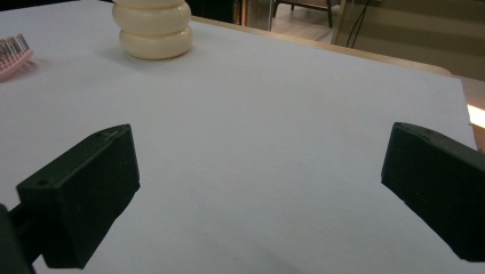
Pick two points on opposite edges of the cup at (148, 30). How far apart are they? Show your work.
Physical size ≈ 9.3 cm
Endpoints: (120, 30), (190, 30)
Size in pixels = 190 − 120 = 70 px
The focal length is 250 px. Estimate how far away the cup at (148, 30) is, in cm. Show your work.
Depth = focal length × physical size / size in pixels = 250 × 9.3 / 70 = 33.2 cm
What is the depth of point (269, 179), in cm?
17.9
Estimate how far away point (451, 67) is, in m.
1.164
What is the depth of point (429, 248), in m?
0.140
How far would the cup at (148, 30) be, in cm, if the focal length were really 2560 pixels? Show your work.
Depth = focal length × physical size / size in pixels = 2560 × 9.3 / 70 = 340.1 cm
